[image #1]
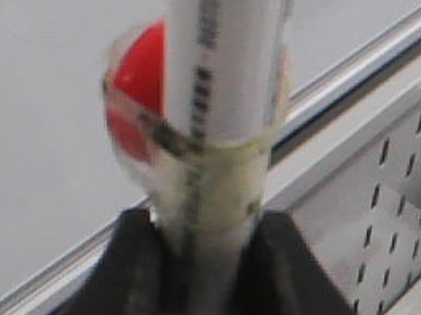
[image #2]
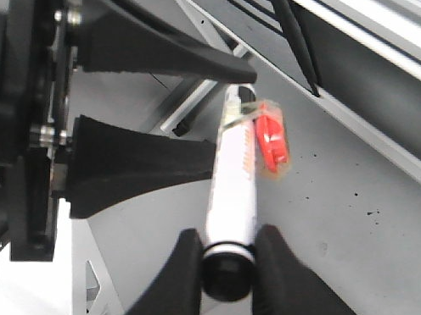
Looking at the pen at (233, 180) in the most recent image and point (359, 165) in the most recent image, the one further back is point (359, 165) in the most recent image.
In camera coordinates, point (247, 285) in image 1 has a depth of 0.108m.
